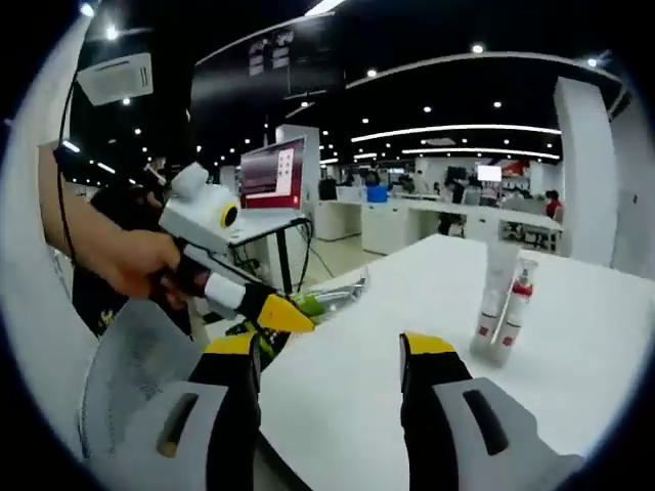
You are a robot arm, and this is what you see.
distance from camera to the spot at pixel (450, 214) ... 3560mm.
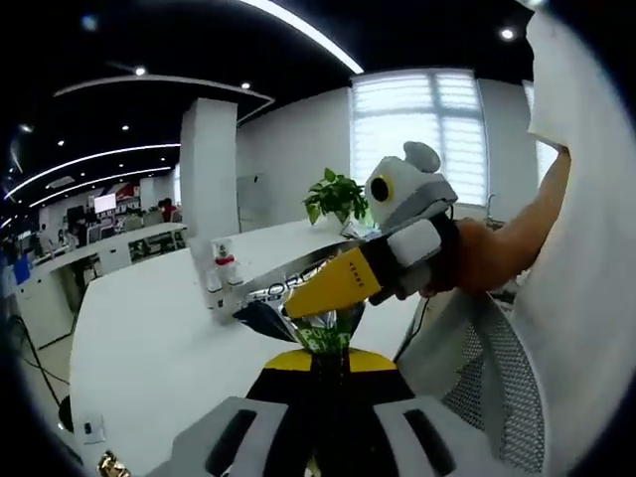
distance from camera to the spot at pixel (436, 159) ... 158mm.
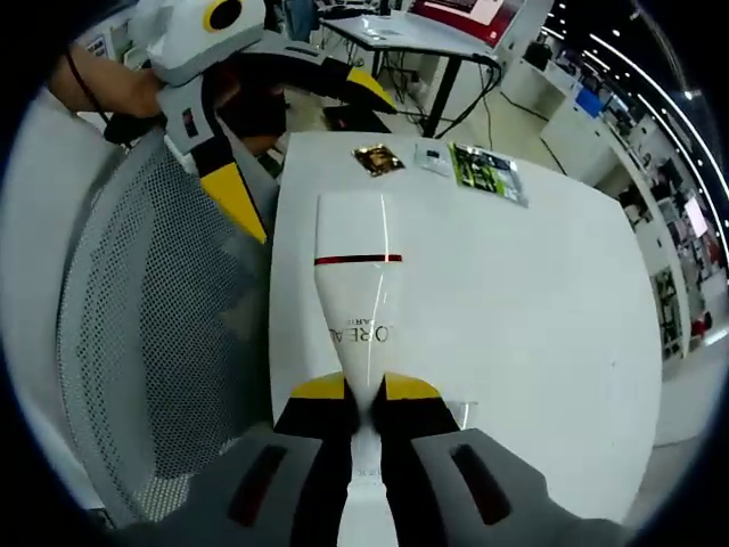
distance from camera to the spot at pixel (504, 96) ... 2318mm.
